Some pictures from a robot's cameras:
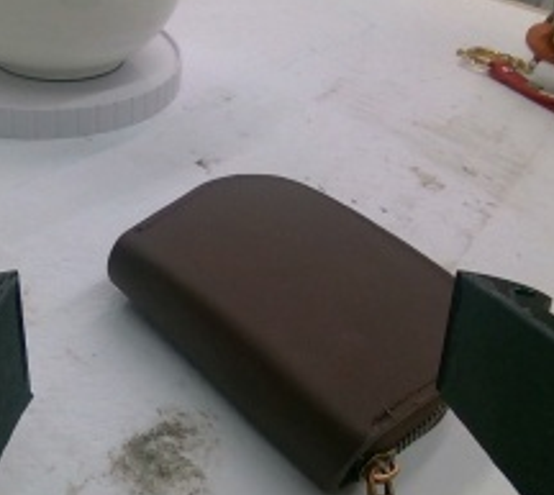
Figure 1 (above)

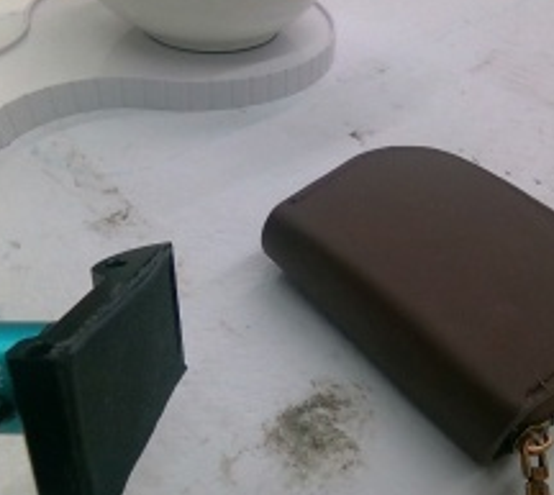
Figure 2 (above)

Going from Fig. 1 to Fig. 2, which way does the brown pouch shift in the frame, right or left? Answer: right
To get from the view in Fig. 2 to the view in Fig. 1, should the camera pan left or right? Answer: right
